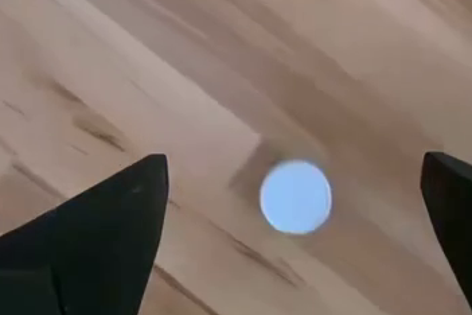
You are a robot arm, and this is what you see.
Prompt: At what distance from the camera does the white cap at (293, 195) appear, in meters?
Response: 0.157 meters

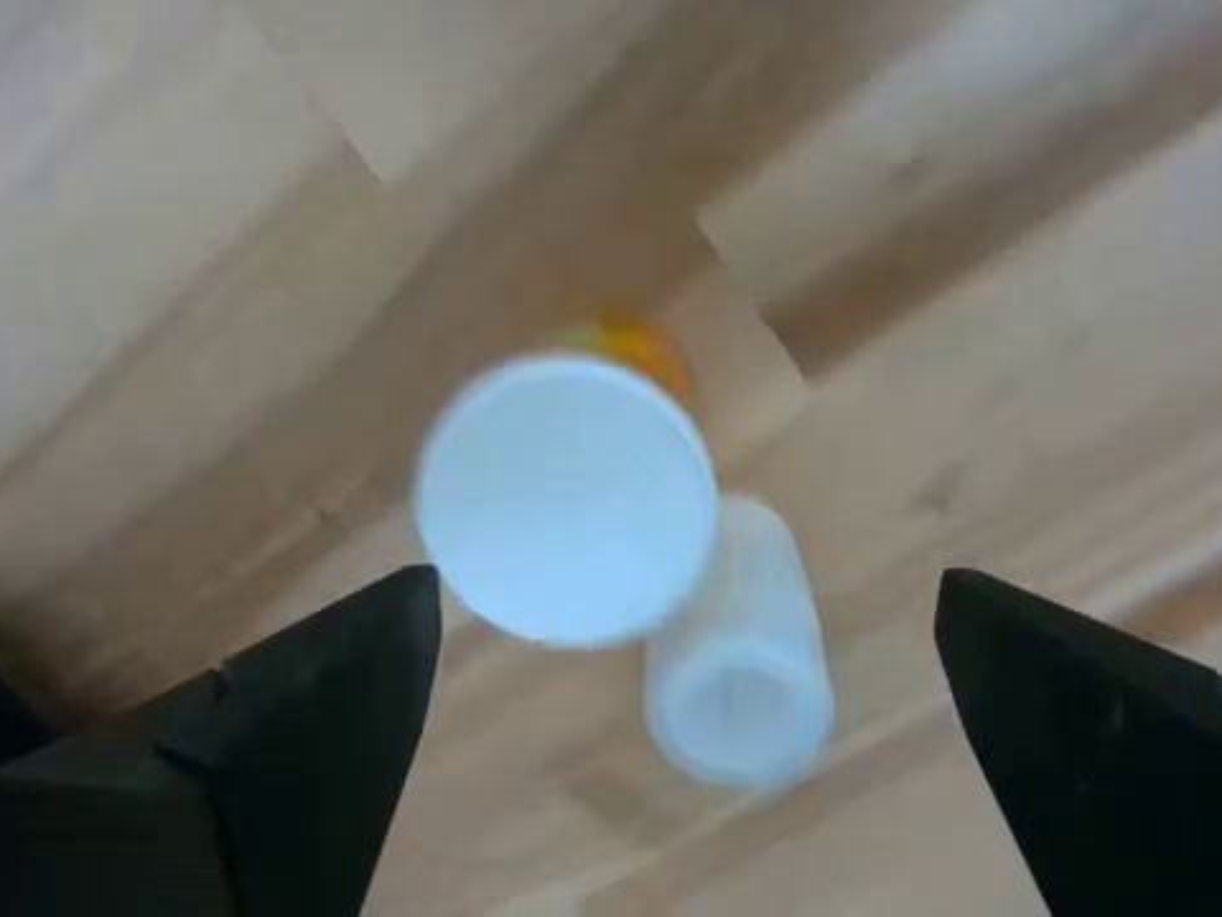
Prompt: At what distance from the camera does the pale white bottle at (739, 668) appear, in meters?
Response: 0.132 meters

